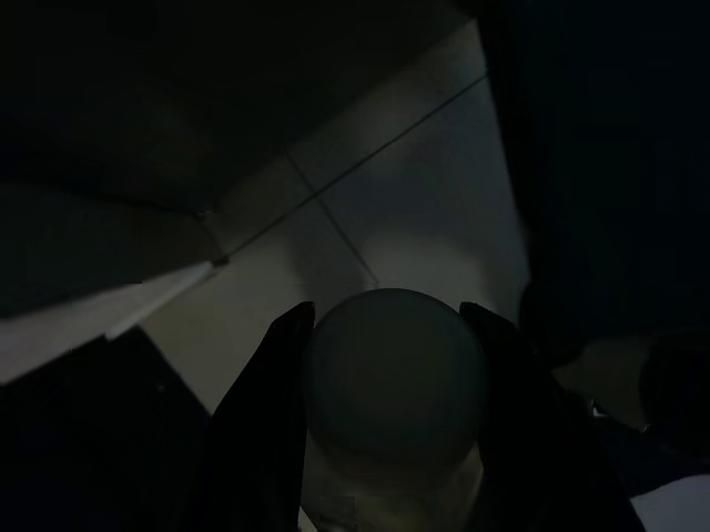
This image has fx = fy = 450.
closer one (pixel 462,325, pixel 466,67):
Pixel 462,325.
pixel 337,348 distance from viewpoint:
8.5 centimetres.
nearer item, pixel 450,356 vs pixel 297,162:
Pixel 450,356.
